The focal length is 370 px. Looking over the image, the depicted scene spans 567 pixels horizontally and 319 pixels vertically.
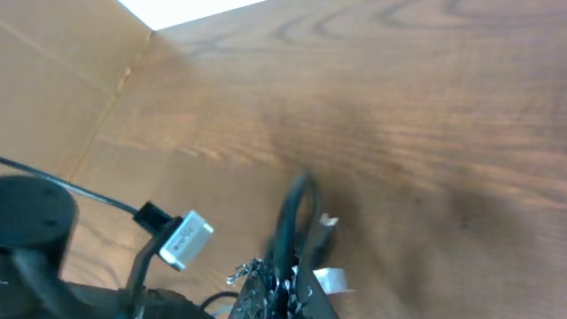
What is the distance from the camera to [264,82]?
0.616m

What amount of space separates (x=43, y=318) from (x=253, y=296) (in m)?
0.205

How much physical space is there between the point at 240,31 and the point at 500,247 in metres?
0.597

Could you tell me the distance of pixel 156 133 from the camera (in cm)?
74.4

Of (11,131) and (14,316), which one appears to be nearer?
(14,316)

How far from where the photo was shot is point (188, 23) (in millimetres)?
894

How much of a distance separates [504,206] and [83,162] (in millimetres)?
887

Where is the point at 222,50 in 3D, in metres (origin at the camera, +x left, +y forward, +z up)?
(0.123, 0.741, 0.219)

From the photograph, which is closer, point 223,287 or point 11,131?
point 223,287

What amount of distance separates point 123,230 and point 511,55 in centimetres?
64.2

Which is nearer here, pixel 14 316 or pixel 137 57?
pixel 14 316

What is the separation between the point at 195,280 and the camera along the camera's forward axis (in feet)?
1.662

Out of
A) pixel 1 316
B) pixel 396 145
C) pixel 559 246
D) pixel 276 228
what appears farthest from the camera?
pixel 276 228

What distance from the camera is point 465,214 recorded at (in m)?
0.351

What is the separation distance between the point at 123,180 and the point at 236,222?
34.7cm

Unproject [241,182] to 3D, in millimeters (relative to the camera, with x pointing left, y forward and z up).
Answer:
(61, 541, -34)

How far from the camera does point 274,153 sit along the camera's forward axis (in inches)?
20.82

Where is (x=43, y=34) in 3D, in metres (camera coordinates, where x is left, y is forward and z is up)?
(0.544, 0.813, 0.283)

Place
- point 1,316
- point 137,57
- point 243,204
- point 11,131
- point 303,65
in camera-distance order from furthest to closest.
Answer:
point 137,57 > point 11,131 > point 303,65 > point 243,204 > point 1,316

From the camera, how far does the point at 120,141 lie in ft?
2.701

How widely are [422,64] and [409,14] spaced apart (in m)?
0.093

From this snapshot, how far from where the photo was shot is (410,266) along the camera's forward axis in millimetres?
358

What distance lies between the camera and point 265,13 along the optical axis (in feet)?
2.343
